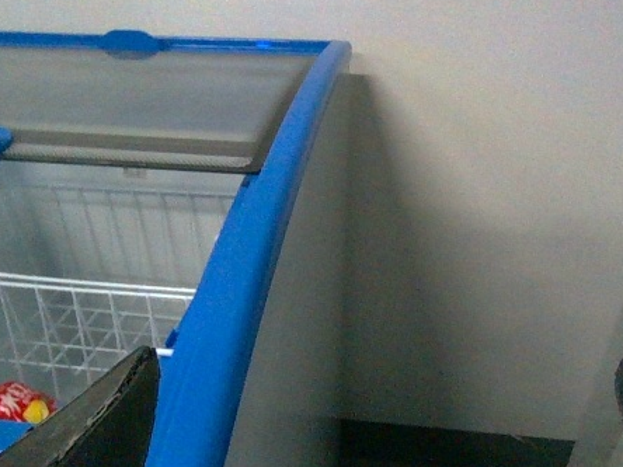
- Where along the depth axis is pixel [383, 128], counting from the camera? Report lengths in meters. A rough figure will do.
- 0.74 meters
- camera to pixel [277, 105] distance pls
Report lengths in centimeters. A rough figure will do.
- 53 centimeters
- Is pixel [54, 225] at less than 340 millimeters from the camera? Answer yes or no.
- no
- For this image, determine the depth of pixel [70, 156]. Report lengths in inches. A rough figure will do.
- 18 inches
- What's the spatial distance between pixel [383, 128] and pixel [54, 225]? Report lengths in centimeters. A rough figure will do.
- 49 centimeters
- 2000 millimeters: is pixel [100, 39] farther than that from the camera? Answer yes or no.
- no
